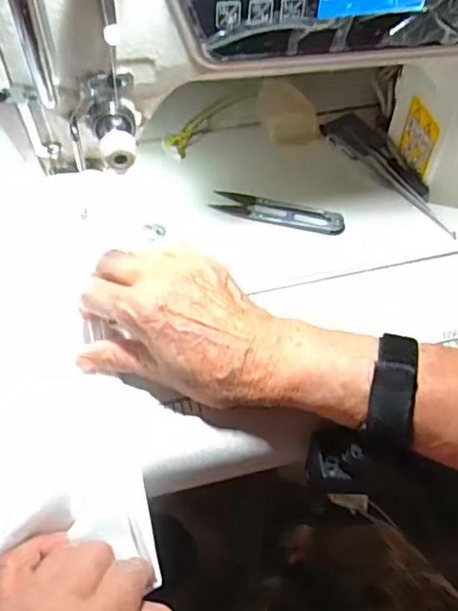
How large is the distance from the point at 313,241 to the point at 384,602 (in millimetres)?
295

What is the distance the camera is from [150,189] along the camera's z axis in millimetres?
431

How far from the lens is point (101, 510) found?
0.309m

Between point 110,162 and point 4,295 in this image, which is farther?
point 4,295

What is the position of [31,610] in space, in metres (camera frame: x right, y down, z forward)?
(-0.084, 0.129, 0.238)

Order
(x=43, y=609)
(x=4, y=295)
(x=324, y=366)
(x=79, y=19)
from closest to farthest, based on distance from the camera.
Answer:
(x=43, y=609)
(x=79, y=19)
(x=324, y=366)
(x=4, y=295)

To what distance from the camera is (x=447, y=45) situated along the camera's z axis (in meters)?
0.306

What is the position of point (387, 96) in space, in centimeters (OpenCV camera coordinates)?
(13.1, -17.3, 47.4)

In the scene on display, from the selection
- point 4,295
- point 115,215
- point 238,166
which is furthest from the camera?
point 238,166

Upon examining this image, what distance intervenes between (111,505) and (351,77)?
0.415m

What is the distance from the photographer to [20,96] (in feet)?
0.935

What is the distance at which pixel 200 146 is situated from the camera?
470mm

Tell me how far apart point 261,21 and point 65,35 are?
9.4 cm

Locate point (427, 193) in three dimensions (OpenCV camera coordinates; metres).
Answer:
(0.148, -0.083, 0.425)

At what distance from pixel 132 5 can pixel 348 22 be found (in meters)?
0.107

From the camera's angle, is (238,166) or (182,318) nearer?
(182,318)

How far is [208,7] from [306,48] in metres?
0.057

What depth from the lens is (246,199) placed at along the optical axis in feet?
1.431

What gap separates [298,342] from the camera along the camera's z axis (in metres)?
0.312

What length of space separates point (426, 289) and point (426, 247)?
0.115 feet

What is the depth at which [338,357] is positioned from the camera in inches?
11.93

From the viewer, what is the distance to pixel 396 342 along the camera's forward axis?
0.314 m
